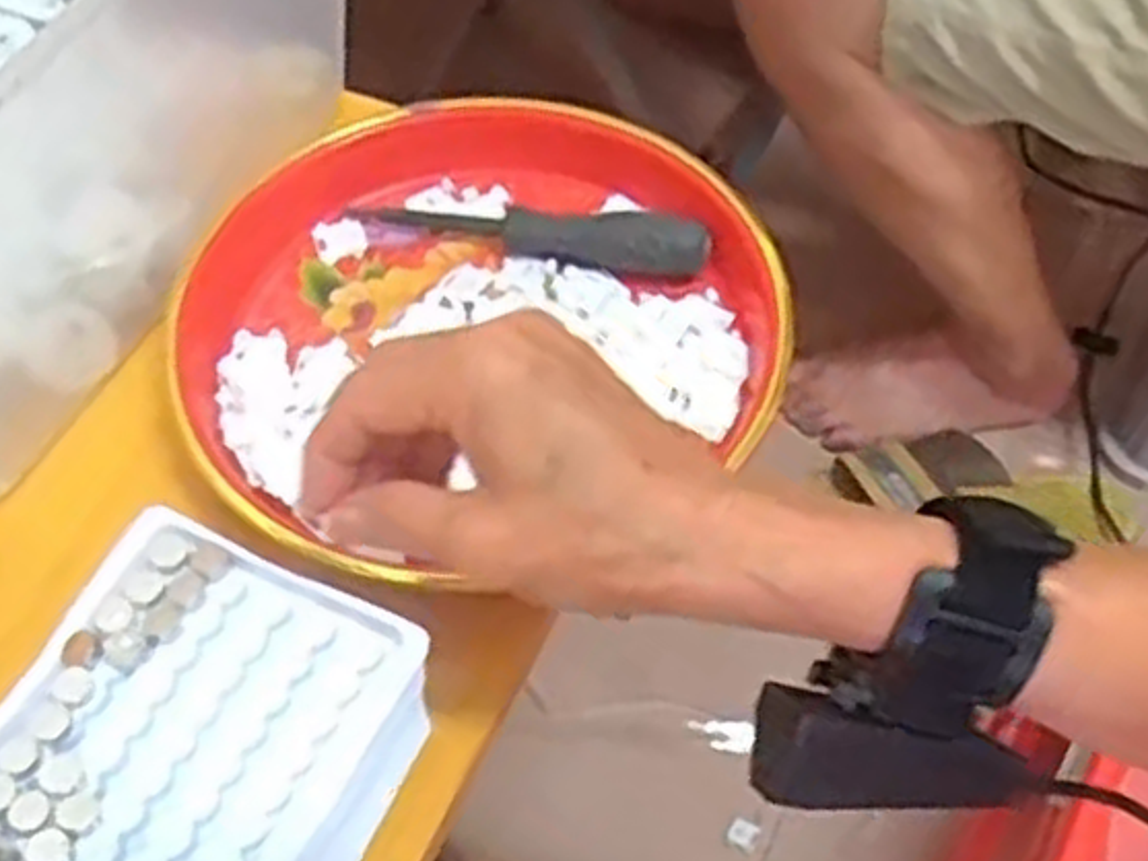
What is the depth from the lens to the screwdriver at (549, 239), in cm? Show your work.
Edges: (350, 218), (711, 251)
Actual size across the line of sight ≈ 14.1 cm
Apparent size = √((711 − 350)² + (251 − 218)²) = 363 px
Focal length ≈ 1320 px
Distance from the camera = focal length × actual size ÷ apparent size = 1320 × 14.1 ÷ 363 = 51.3 cm
